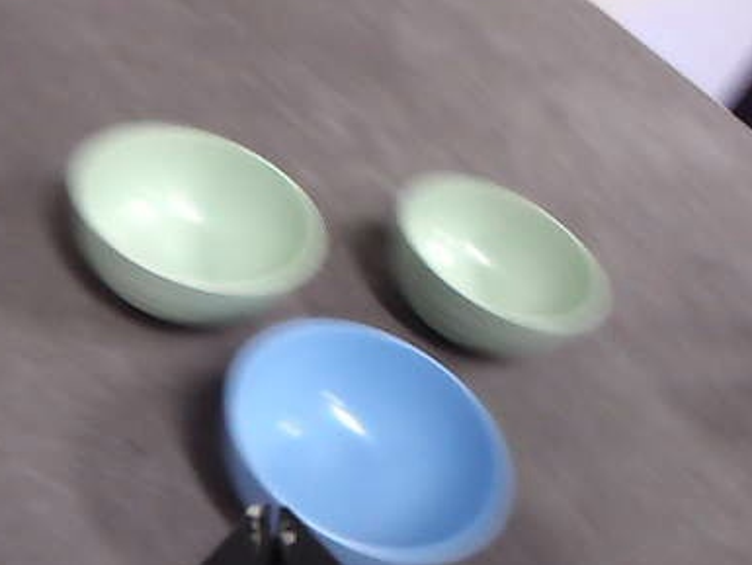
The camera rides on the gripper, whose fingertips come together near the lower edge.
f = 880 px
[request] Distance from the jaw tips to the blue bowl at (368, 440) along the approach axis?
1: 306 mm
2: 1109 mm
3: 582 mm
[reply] 1
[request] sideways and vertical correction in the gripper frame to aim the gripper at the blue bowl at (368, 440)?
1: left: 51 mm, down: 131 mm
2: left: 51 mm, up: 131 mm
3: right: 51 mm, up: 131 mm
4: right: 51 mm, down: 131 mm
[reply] 4
